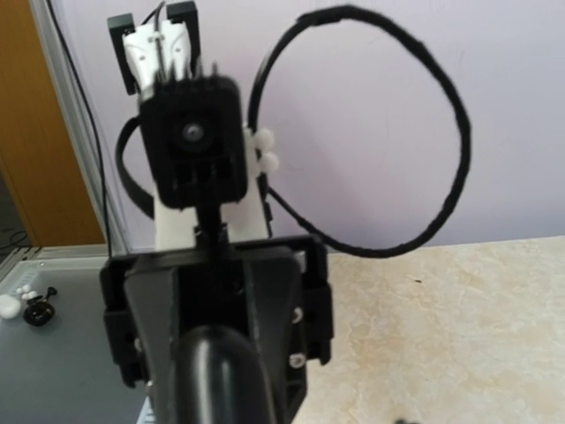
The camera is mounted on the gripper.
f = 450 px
What is the depth value of the point at column 409, row 164? Answer in a sentence.

It's 0.707 m away.

Does the camera see the point at column 26, row 384 at a greater distance than the point at column 164, row 53?

Yes

Looking at this photo, what's the depth of the point at column 67, row 90? Answer in a sentence.

The camera is 0.667 m from the point at column 67, row 90.

